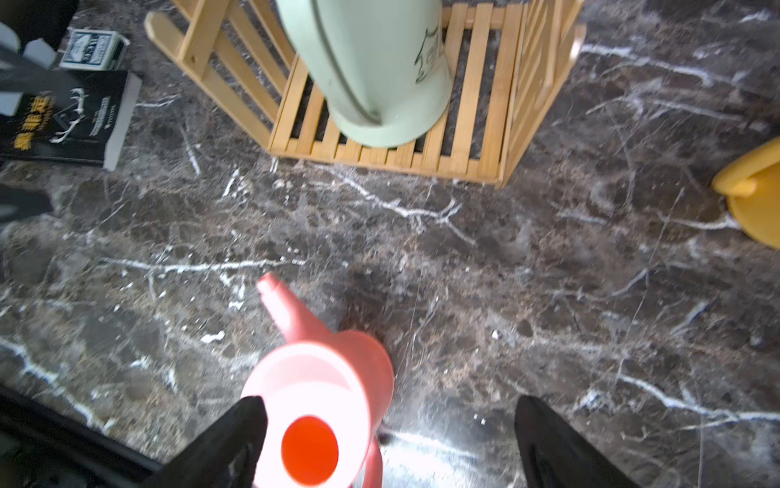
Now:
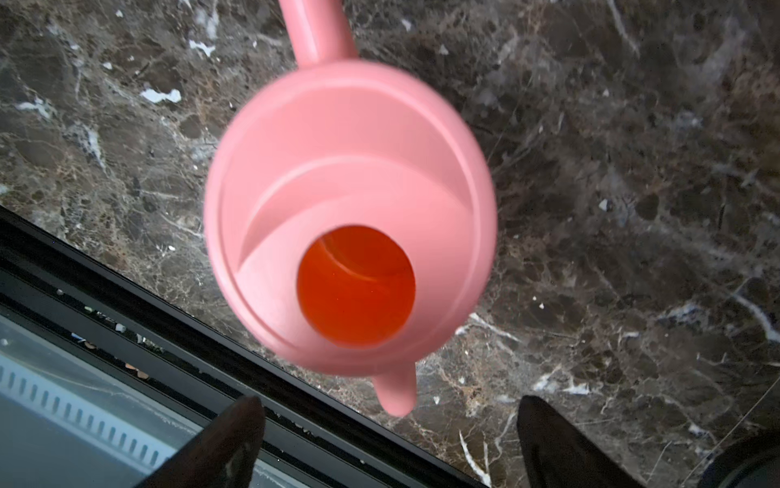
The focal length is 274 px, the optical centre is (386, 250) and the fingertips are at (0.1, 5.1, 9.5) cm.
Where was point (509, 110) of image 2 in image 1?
[415, 293]
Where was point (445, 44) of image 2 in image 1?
[368, 268]
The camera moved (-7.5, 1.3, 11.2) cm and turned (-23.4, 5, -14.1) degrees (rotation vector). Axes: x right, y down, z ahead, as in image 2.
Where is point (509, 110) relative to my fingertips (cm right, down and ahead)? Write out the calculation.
In image 1: (415, 293)
Lens distortion: small
With the camera's turn undone = (415, 293) rotated by (23.4, -5, 14.1) degrees = (394, 183)
Disparity in x = 394 − 509 = -115 px
Pixels from centre = 394 − 386 = 8 px
Depth = (focal length × move right − pixels from centre × move ahead) ÷ disparity = (274 × (-7.5) − 8 × 11.2) ÷ (-115) = (-2055 − 89.6) ÷ (-115) = -2144.6 ÷ (-115) = 18.6 cm
Right of the camera ≈ 8.4 cm
Down from the camera ≈ -8.9 cm
Offset = (right, down, depth) − fingertips = (8.4, -8.9, 18.6) − (0.1, 5.1, 9.5) = (8.3, -14.0, 9.1) cm
If I closed now, would that point be between the fingertips? no
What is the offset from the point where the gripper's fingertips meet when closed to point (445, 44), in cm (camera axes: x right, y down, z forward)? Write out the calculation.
In image 1: (368, 268)
Lens distortion: small, but non-square pixels can throw off triangulation
Depth by eye ≈ 18.1 cm
Right of the camera ≈ 3.9 cm
Down from the camera ≈ -12.8 cm
Offset = (right, down, depth) − fingertips = (3.9, -12.8, 18.1) − (0.1, 5.1, 9.5) = (3.8, -17.9, 8.6) cm
If I closed now, would that point be between the fingertips? no
